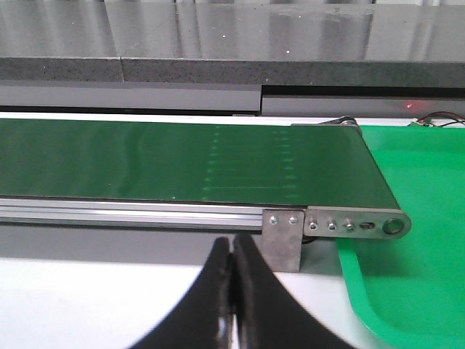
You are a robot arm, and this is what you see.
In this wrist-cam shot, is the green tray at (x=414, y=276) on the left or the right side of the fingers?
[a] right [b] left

a

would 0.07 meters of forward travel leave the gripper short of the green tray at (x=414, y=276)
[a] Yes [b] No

a

